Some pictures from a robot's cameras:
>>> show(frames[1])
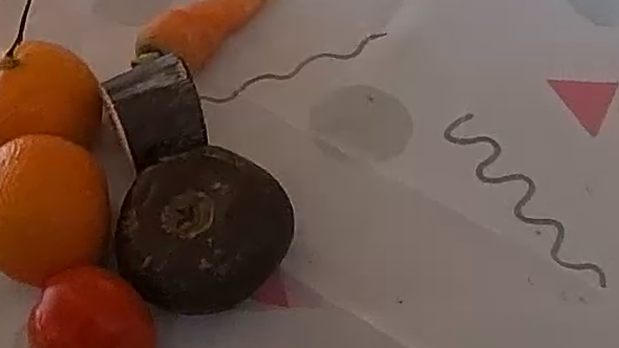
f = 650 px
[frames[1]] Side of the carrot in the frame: left.
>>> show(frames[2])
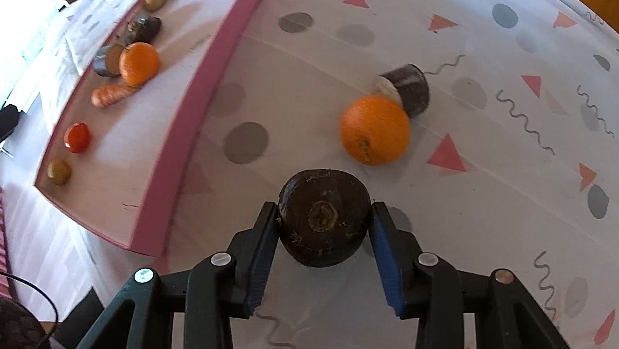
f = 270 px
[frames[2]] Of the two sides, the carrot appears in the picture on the left.
